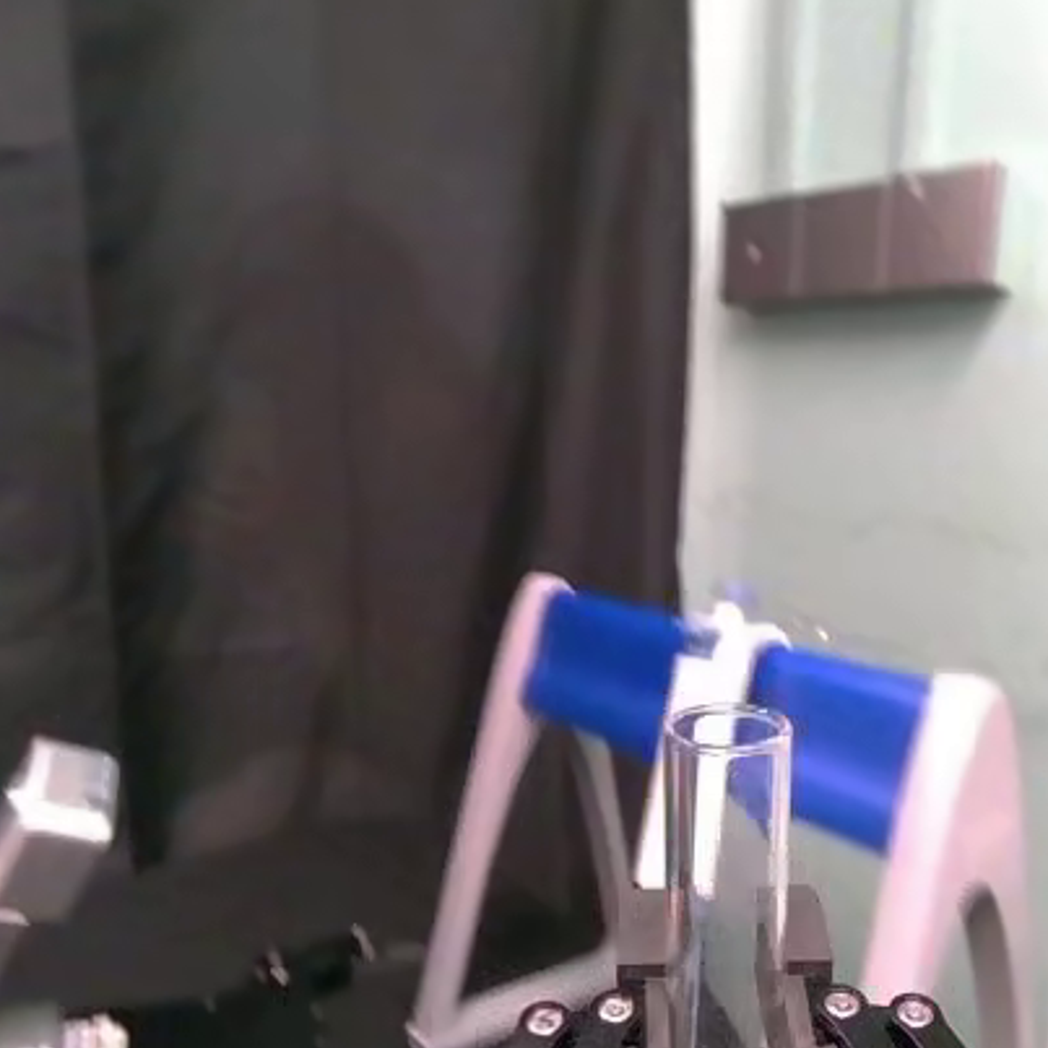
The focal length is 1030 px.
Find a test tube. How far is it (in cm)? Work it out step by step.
Location: (703, 804)
Edge pixels: (669, 917), (784, 917)
Apparent span = 784 - 669 = 115 px
Actual span: about 1.5 cm
Distance from the camera = focal length * actual span / apparent span = 1030 * 1.5 / 115 = 13.4 cm
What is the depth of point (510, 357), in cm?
90.6
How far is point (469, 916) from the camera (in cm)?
59.4
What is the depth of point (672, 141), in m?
0.91
